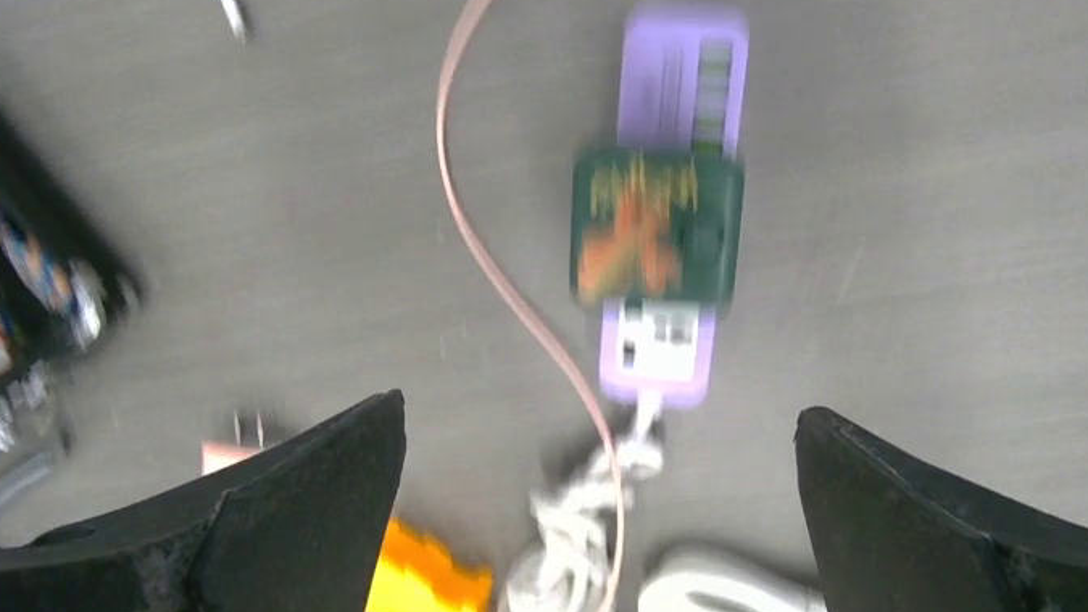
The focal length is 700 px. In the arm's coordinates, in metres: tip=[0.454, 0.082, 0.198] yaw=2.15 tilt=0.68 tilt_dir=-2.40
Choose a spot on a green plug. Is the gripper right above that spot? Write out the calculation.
Green plug: at (658, 245)
Going straight down, the gripper lands at: (653, 291)
Offset right in the image ≈ 0.008 m
Offset up in the image ≈ 0.030 m
Image right, in the arm's axes = (cos(yaw), sin(yaw)) = (cos(2.15), sin(2.15)) = (-0.547, 0.837)
Image up, in the arm's axes = (-sin(yaw), cos(yaw)) = (-0.837, -0.547)
Move = offset right * image right + offset up * image up = 0.008 * (-0.547, 0.837) + 0.030 * (-0.837, -0.547) = (-0.029, -0.010) m
New position = tip + move = (0.454, 0.082) + (-0.029, -0.010) = (0.425, 0.072) m
Distance to move = sqrt((-0.029)^2 + (-0.010)^2) = 0.031 m
Lined up (within 0.02 m)? 0.031 >= 0.02, so no
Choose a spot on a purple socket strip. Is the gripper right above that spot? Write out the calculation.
Purple socket strip: at (682, 71)
Going straight down, the gripper lands at: (653, 291)
Offset right in the image ≈ 0.012 m
Offset up in the image ≈ 0.093 m
Image right, in the arm's axes = (cos(yaw), sin(yaw)) = (cos(2.15), sin(2.15)) = (-0.547, 0.837)
Image up, in the arm's axes = (-sin(yaw), cos(yaw)) = (-0.837, -0.547)
Move = offset right * image right + offset up * image up = 0.012 * (-0.547, 0.837) + 0.093 * (-0.837, -0.547) = (-0.084, -0.041) m
New position = tip + move = (0.454, 0.082) + (-0.084, -0.041) = (0.370, 0.041) m
Distance to move = sqrt((-0.084)^2 + (-0.041)^2) = 0.093 m
Lined up (within 0.02 m)? 0.093 >= 0.02, so no
